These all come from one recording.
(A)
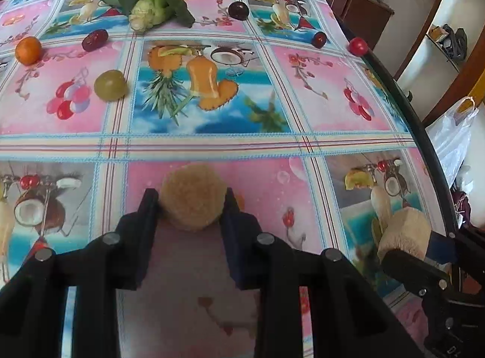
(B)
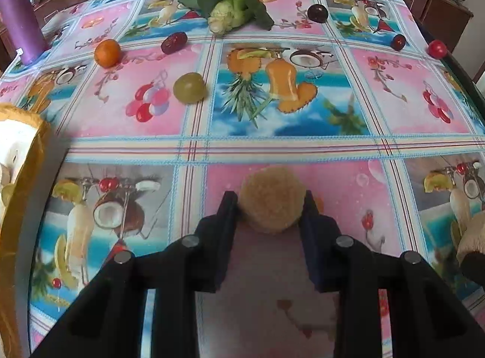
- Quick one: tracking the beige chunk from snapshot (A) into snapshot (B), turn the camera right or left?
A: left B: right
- B
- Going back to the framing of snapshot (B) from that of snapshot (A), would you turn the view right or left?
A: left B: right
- A
